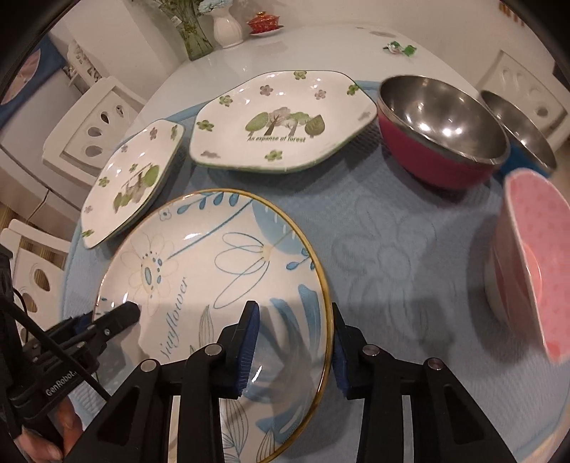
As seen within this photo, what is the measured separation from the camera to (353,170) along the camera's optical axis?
0.563ft

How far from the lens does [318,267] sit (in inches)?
4.32

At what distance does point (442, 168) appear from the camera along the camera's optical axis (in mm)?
112

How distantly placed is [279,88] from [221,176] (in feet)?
0.48

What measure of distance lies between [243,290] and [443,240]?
0.496ft

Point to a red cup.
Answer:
[263,22]

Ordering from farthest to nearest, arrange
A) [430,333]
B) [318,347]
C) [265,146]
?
[265,146] → [430,333] → [318,347]

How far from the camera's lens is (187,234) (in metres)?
0.16

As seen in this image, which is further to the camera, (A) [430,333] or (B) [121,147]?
(B) [121,147]

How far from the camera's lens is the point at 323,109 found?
0.20 metres

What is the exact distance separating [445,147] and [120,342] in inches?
10.97

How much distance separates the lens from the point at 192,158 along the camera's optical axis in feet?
0.55

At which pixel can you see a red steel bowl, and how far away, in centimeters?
[442, 124], 13.7 centimeters

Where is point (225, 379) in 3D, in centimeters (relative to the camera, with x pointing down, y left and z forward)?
(4.4, 2.1, 6.5)

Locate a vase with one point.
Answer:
(226, 25)

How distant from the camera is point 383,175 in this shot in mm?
164

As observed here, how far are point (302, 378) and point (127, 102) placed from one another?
0.78m

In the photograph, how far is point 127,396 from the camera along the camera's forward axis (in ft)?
0.15

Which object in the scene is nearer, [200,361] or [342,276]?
[200,361]

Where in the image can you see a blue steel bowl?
[520, 131]

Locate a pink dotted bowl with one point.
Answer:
(534,249)

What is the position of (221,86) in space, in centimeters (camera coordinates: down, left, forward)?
(-31.1, 12.3, 30.9)
